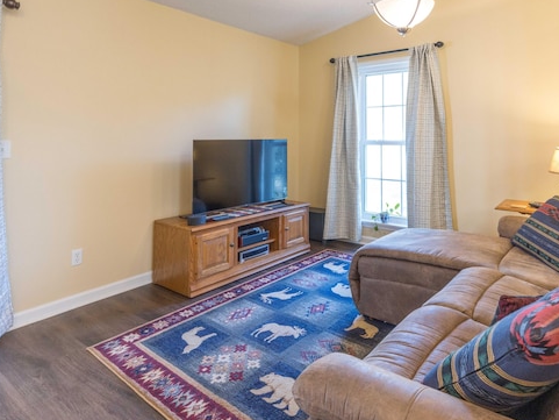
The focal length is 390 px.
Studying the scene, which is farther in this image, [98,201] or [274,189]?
[274,189]

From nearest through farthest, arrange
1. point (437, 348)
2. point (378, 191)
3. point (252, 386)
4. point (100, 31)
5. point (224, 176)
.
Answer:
point (437, 348) → point (252, 386) → point (100, 31) → point (224, 176) → point (378, 191)

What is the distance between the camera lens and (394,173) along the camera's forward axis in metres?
4.43

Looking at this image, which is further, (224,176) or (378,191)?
(378,191)

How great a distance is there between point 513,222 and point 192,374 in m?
2.46

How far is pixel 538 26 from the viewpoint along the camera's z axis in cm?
329

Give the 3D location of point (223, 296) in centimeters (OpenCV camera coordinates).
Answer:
(-44, 69, 318)

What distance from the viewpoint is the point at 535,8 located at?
10.8 ft

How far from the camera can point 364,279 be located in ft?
8.71

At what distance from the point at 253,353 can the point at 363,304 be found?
2.75 feet

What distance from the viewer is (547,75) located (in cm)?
329

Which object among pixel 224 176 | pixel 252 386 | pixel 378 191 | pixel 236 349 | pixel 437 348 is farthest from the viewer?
pixel 378 191

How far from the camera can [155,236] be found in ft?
11.4

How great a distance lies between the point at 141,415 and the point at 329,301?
1.60 metres

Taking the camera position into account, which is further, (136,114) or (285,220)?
(285,220)

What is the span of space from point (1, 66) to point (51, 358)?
1.80 meters

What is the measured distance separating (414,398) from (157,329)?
204cm

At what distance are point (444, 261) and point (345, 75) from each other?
2785 millimetres

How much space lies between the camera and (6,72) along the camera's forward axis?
2.58 metres

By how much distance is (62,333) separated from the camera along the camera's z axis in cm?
262

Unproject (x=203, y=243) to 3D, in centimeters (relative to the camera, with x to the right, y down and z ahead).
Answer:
(-60, 27, 321)

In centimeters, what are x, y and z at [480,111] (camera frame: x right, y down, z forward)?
(194, -95, 368)

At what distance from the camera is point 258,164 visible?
385 cm
